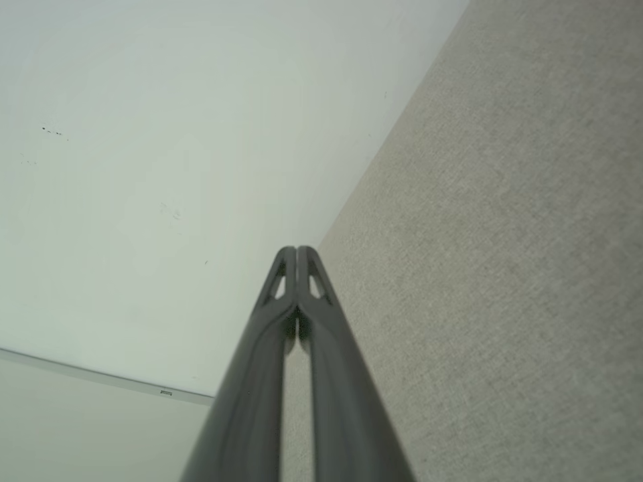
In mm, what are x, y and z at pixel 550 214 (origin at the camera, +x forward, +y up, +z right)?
(173, 14, 116)

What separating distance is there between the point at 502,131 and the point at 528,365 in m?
0.15

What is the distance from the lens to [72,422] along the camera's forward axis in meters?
0.85

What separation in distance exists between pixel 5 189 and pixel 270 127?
58.4 centimetres

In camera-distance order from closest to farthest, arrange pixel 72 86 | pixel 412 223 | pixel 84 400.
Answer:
1. pixel 412 223
2. pixel 72 86
3. pixel 84 400

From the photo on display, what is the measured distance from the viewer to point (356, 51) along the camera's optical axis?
50.9cm

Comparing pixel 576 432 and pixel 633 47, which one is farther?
pixel 633 47

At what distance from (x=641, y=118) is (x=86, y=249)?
89.3 cm

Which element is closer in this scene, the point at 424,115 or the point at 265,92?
the point at 424,115

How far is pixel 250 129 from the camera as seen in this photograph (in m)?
0.57

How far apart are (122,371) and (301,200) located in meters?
0.85

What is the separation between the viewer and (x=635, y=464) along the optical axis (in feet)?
0.39

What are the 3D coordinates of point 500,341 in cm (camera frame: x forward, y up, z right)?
(17.5, -5.2, 9.2)

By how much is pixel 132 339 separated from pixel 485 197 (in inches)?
39.20

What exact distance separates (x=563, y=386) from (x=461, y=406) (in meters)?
0.06

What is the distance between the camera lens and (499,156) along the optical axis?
0.707ft

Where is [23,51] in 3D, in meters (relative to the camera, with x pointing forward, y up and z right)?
(0.474, 0.313, -0.488)

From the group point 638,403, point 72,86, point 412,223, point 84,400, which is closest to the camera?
point 638,403

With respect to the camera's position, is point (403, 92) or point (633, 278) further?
point (403, 92)

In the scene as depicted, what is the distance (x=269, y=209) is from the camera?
26.22 inches

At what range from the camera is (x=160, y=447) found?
975 mm

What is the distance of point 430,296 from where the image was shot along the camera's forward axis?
22.9 centimetres

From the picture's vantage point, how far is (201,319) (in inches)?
33.78
